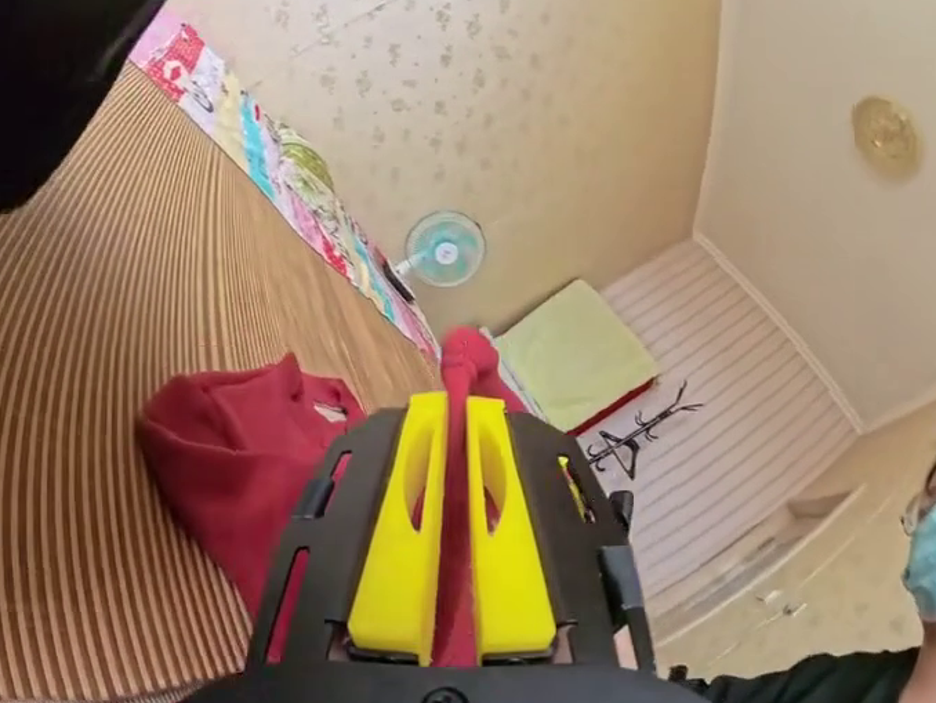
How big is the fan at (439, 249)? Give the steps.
Real size ≈ 46.0 cm
Endpoints: (408, 236), (477, 266)
Size in pixels = √((477 - 408)² + (266 - 236)²) = 75 px
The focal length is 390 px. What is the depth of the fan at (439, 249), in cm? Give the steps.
Distance from the camera = focal length · real size / size in pixels = 390 · 46.0 / 75 = 239.2 cm
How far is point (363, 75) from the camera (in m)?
1.478
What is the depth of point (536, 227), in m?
2.865
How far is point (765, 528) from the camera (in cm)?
279.9
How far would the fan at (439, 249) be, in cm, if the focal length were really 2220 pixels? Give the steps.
Distance from the camera = focal length · real size / size in pixels = 2220 · 46.0 / 75 = 1361.6 cm
